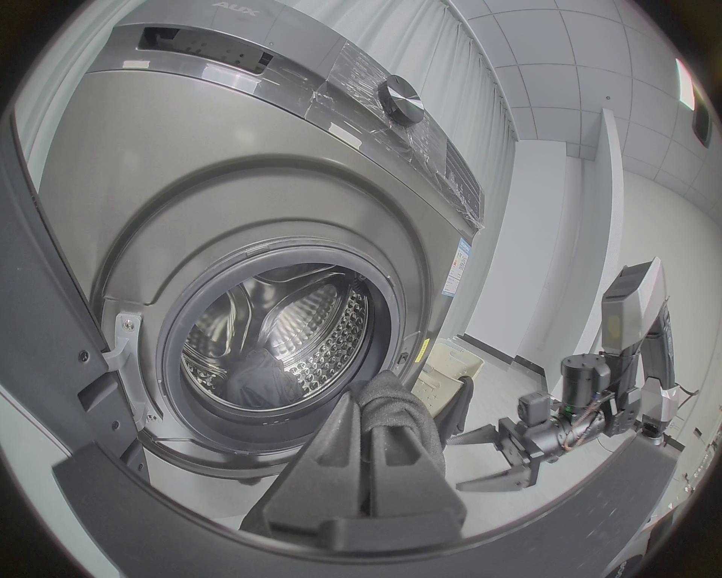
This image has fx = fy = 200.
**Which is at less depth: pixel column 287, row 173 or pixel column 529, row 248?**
Pixel column 287, row 173 is nearer the lens.

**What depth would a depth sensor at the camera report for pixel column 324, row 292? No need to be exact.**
It's 2ft away.

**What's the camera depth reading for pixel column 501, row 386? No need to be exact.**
4ft.

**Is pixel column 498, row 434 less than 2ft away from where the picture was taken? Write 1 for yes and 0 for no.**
1

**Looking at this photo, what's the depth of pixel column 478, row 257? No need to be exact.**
It's roughly 6ft from the lens.

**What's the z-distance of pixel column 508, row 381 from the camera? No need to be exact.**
The camera is 5ft from pixel column 508, row 381.

